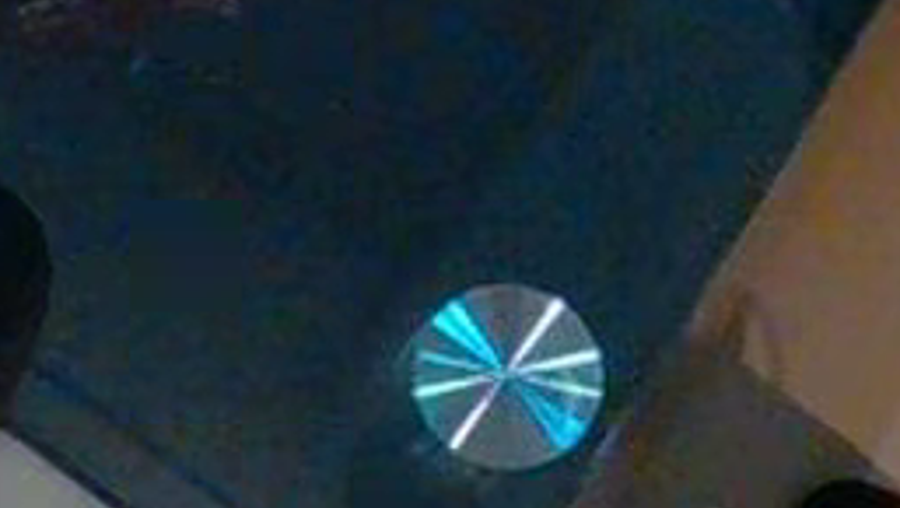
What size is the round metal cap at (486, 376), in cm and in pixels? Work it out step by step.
Real span ≈ 2.9 cm
Edge pixels: (411, 376), (604, 376)
Apparent span = 604 − 411 = 193 px
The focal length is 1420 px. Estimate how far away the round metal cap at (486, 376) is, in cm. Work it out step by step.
Depth = focal length × real span / apparent span = 1420 × 2.9 / 193 = 21.3 cm
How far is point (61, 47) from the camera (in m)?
0.241
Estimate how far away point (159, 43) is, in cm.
23.9
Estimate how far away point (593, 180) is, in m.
0.224
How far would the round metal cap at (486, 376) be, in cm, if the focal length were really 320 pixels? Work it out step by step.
Depth = focal length × real span / apparent span = 320 × 2.9 / 193 = 4.8 cm
